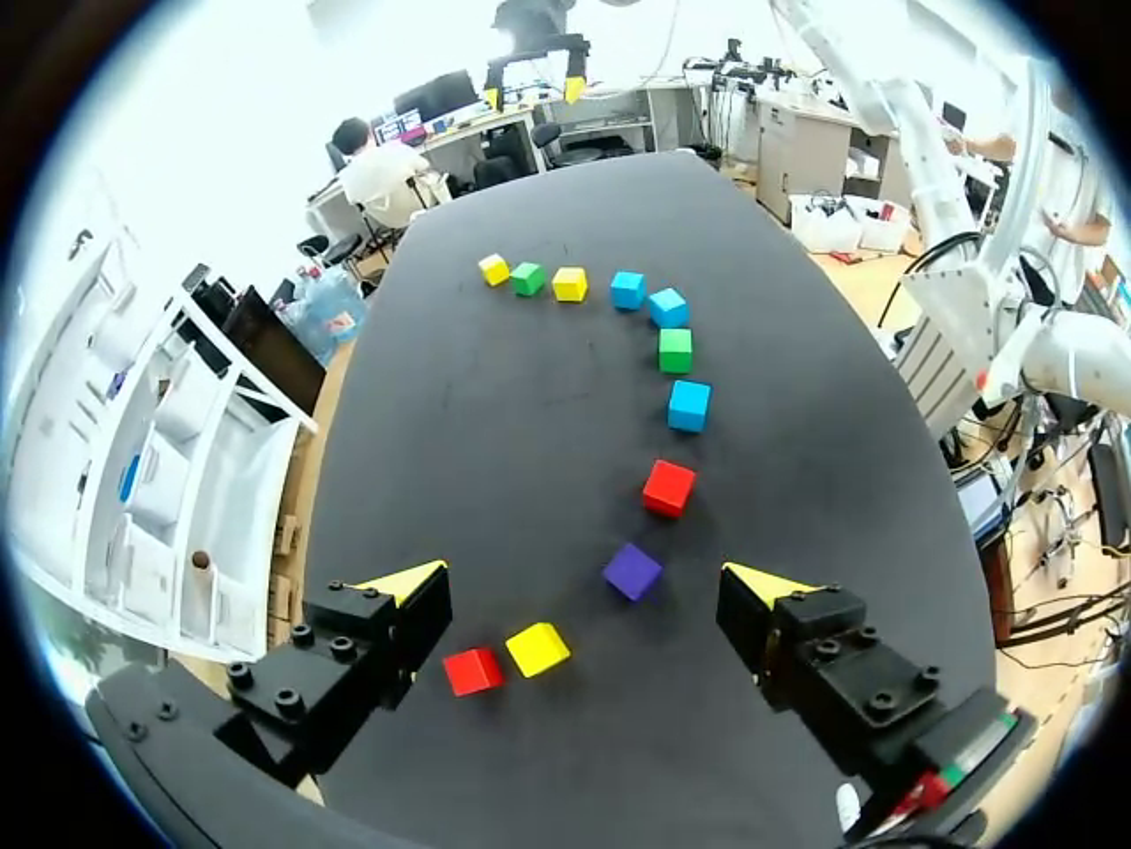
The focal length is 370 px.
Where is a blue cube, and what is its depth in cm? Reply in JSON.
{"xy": [690, 402], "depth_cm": 29.6}
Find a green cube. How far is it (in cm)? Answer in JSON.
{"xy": [674, 340], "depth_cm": 33.1}
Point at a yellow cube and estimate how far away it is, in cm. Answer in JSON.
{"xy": [536, 646], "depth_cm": 22.0}
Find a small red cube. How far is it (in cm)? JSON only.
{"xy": [668, 485], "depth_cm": 26.3}
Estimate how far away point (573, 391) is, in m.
0.360
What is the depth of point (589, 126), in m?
2.007
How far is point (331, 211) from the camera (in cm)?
203.8
